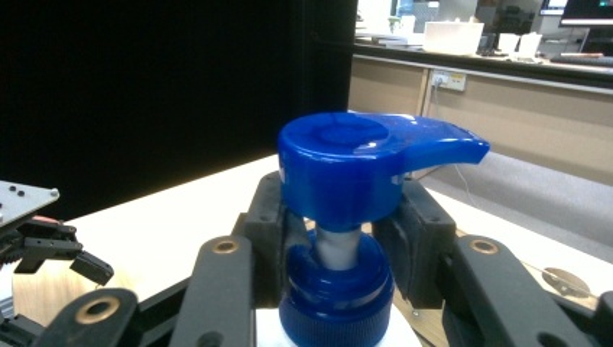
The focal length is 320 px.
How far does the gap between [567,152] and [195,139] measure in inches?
60.74

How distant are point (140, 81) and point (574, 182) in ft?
7.704

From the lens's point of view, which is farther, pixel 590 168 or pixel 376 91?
pixel 376 91

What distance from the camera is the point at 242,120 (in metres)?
1.480

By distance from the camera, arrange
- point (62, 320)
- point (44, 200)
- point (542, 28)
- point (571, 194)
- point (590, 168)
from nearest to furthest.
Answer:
1. point (62, 320)
2. point (44, 200)
3. point (590, 168)
4. point (571, 194)
5. point (542, 28)

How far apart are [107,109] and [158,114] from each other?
17.4 centimetres

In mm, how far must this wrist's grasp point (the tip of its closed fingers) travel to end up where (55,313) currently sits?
394

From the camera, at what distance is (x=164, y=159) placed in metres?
1.306

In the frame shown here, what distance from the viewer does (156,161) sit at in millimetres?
1290

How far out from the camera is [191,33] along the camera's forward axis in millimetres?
1198

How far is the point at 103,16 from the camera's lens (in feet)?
3.285

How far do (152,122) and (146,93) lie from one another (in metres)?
0.113

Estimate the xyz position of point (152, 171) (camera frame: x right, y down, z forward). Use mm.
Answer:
(-633, -8, 1294)

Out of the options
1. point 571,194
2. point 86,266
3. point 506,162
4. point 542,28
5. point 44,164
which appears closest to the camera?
point 86,266

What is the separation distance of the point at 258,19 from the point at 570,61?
1.339m

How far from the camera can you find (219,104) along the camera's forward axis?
1374 mm

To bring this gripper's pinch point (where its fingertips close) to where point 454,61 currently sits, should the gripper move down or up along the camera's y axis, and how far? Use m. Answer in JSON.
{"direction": "up", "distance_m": 0.387}

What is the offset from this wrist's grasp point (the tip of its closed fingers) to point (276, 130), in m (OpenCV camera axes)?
(-0.159, -0.226, 1.514)

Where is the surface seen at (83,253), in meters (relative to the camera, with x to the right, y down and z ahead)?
(-0.235, 0.085, 0.329)

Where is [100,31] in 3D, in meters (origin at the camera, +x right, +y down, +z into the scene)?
(-0.664, -0.460, 1.008)

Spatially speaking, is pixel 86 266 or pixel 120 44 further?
pixel 120 44

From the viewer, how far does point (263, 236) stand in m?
0.074

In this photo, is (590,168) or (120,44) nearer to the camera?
(120,44)

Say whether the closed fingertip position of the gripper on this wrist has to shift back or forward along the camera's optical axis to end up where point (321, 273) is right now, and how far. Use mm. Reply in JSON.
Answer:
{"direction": "back", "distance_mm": 33}

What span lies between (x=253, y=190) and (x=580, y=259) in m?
0.499

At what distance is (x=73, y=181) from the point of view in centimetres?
110.8

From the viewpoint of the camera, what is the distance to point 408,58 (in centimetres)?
118.6
